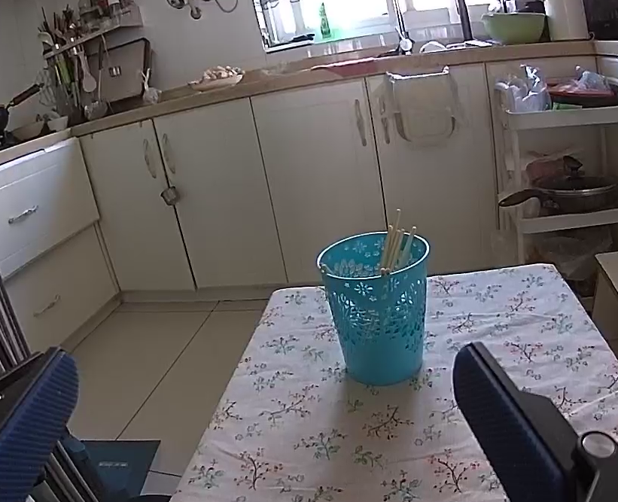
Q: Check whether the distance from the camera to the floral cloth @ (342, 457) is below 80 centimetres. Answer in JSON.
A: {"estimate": true}
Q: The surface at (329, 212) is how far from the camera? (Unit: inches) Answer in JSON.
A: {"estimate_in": 58.8}
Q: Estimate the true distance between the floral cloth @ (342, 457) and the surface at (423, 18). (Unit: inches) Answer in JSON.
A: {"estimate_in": 69.7}
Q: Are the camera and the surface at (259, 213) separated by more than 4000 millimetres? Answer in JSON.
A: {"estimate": false}
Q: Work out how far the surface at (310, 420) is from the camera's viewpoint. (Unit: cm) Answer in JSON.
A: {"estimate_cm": 51.0}
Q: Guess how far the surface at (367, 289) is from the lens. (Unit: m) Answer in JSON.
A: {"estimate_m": 0.488}
